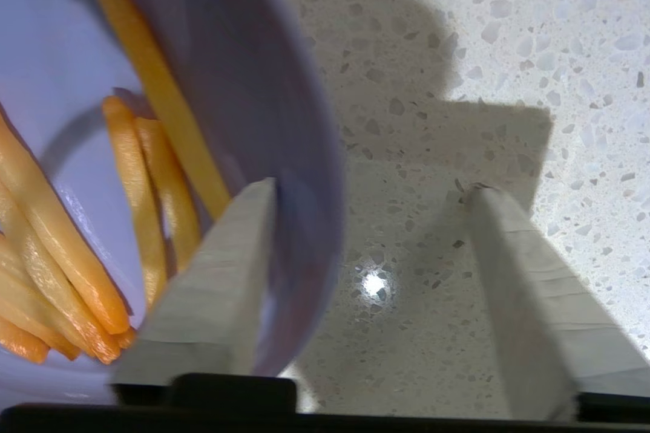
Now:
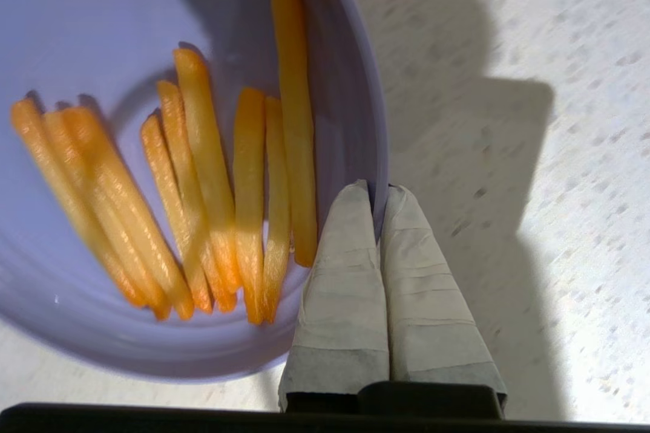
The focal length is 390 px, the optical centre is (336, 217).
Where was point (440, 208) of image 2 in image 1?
[418, 262]
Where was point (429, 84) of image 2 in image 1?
[393, 140]
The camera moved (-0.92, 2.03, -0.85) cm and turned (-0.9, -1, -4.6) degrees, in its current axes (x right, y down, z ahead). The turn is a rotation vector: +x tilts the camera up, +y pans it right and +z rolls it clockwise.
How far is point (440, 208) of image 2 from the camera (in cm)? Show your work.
Match in image 1: (418, 262)
Lens distortion: small
Corrected for the turn = (418, 262) rotated by (0.9, 1, 4.6) degrees = (421, 263)
Shift in y = 263 − 208 = 55 px
Pixels from centre = 263 − 217 = 46 px
Depth = (focal length × move down − pixels from centre × move ahead) ÷ shift = (390 × 2.03 − 46 × (-0.85)) ÷ 55 = (791.7 − (-39.1)) ÷ 55 = 830.8 ÷ 55 = 15.1 cm
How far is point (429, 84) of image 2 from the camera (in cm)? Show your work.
Match in image 1: (393, 140)
Lens distortion: small
Corrected for the turn = (393, 140) rotated by (0.9, 1, 4.6) degrees = (406, 139)
Shift in y = 139 − 84 = 55 px
Pixels from centre = 139 − 217 = -78 px
Depth = (focal length × move down − pixels from centre × move ahead) ÷ shift = (390 × 2.03 − (-78) × (-0.85)) ÷ 55 = (791.7 − 66.3) ÷ 55 = 725.4 ÷ 55 = 13.2 cm
